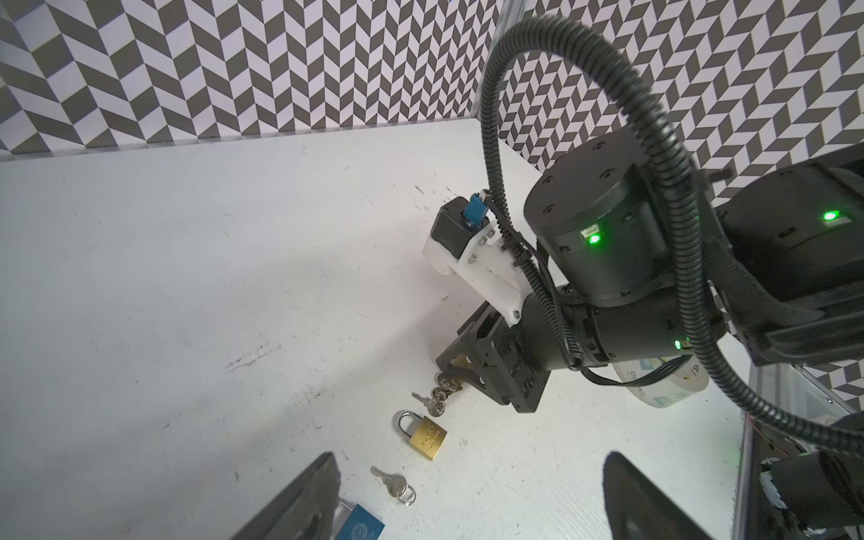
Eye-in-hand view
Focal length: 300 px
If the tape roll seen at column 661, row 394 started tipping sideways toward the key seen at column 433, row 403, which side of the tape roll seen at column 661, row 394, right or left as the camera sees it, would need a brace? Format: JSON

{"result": "left"}

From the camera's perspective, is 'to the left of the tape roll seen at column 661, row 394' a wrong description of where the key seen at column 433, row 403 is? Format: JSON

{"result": "no"}

